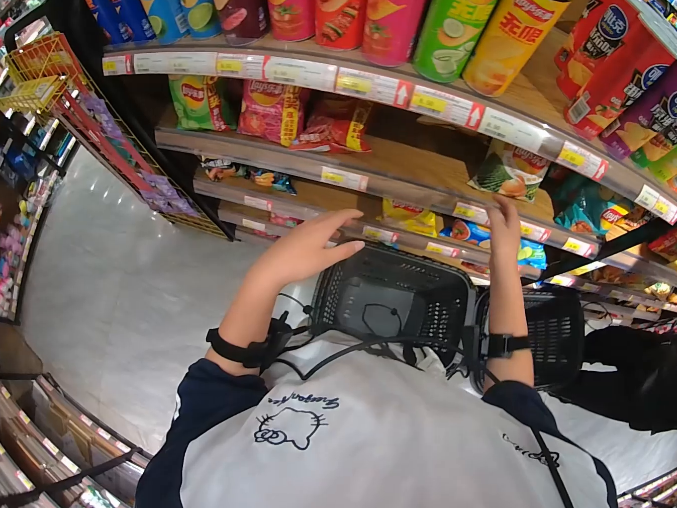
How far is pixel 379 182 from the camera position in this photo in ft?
1.98

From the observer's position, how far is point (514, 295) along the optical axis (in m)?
0.39

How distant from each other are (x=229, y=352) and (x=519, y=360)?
0.38 metres

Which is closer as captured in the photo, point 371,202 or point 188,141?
point 188,141

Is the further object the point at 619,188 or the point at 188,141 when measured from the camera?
the point at 188,141

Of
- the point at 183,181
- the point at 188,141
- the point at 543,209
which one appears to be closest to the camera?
the point at 543,209

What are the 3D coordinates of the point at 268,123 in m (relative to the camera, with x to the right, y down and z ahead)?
(-0.137, -0.245, 0.544)

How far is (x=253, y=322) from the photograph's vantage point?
337mm

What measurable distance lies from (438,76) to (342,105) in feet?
0.85

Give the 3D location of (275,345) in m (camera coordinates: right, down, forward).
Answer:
(-0.086, 0.122, 0.397)

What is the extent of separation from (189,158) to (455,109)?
2.359 ft

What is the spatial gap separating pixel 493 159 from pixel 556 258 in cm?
55.0

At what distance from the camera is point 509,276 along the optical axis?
1.306 ft

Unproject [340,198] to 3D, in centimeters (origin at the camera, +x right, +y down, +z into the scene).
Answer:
(0.5, -15.5, 86.6)

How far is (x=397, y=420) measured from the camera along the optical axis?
22.7 centimetres

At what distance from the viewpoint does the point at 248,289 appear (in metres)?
0.34

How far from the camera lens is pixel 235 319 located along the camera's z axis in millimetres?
337

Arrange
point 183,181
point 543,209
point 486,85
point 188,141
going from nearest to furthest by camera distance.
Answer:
point 486,85, point 543,209, point 188,141, point 183,181

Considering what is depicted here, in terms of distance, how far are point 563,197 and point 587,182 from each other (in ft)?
0.27

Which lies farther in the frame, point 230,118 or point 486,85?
point 230,118

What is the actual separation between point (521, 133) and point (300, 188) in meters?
0.63

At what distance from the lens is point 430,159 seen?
0.59 m

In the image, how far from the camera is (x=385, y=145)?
0.59m
